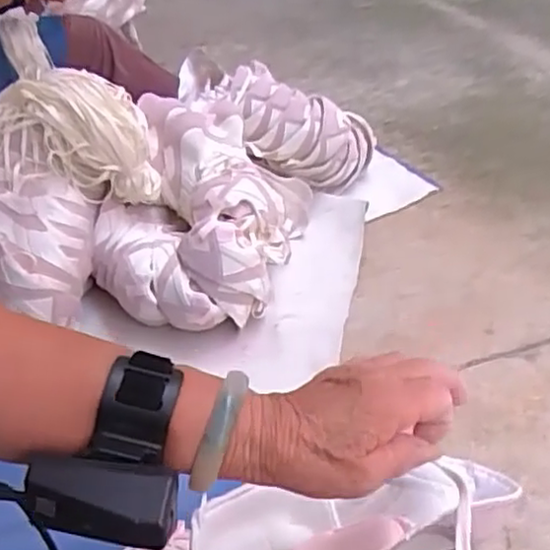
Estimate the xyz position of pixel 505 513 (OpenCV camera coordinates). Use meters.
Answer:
(0.288, 0.298, 0.834)

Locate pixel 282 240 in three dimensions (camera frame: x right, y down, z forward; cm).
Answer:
(1.3, -6.1, 117.6)

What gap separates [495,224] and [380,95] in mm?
638

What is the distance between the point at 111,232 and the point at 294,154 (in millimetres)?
414

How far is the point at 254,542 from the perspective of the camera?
48.5cm

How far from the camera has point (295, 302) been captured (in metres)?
1.236

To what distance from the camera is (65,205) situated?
3.631 ft

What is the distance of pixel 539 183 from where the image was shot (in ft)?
4.993

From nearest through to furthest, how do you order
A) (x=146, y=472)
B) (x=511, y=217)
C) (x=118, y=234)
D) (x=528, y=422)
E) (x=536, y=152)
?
1. (x=146, y=472)
2. (x=528, y=422)
3. (x=118, y=234)
4. (x=511, y=217)
5. (x=536, y=152)

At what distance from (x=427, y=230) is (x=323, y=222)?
0.243 metres

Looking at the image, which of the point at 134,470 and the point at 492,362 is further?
the point at 492,362

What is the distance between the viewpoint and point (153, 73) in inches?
64.77

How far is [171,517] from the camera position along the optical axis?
1.007 feet

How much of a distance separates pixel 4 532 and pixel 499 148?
1.478 metres

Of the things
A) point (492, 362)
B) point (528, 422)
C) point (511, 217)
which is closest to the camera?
point (528, 422)

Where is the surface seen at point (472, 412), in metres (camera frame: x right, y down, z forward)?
(0.285, 0.198, 0.962)

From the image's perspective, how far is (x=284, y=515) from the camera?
0.509 meters

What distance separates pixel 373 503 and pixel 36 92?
0.897 metres

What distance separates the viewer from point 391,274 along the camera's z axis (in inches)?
50.60

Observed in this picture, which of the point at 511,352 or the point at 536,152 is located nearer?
the point at 511,352

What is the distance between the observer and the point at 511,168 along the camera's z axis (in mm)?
1591

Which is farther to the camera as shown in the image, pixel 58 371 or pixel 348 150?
pixel 348 150

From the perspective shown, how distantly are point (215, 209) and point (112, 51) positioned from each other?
70.5cm
